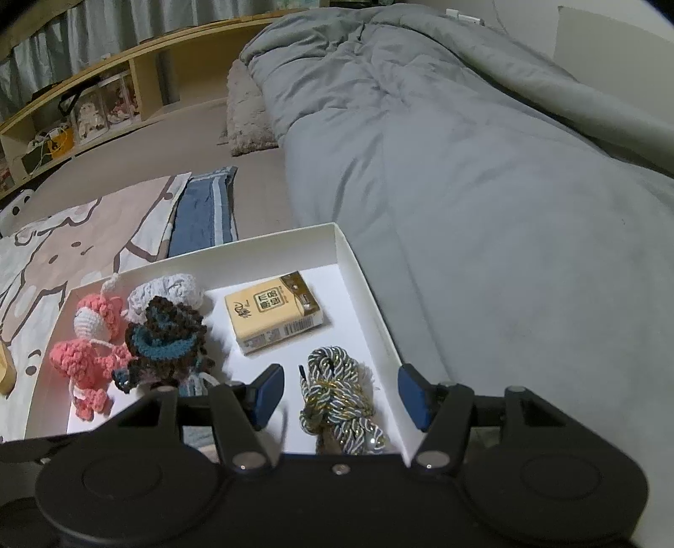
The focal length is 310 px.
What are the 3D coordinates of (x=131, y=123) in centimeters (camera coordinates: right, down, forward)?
(-75.2, -60.0, 80.2)

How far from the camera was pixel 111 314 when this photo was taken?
24.7cm

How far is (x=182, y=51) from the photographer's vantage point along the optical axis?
0.825 meters

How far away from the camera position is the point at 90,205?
45.6 centimetres

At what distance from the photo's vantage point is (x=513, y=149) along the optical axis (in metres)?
0.211

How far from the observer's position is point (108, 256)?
36.0 cm

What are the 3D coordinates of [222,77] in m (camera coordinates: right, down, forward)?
(-0.479, -0.847, 0.953)

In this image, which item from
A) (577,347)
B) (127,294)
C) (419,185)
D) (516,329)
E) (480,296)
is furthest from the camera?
(127,294)

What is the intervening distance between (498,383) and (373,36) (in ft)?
2.284

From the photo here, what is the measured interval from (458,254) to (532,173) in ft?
0.293

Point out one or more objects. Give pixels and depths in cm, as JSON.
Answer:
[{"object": "wooden shelf", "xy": [136, 80], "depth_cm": 67.9}, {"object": "blue cloth", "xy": [204, 211], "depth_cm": 41.5}]

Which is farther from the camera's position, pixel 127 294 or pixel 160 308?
pixel 127 294

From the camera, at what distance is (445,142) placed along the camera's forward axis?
24.4cm

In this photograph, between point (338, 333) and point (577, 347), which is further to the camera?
point (338, 333)

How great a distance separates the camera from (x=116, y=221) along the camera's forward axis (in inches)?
16.22

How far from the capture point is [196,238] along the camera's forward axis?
373 mm

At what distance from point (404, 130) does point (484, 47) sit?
1.011 feet

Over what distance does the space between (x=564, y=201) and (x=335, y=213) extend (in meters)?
0.220
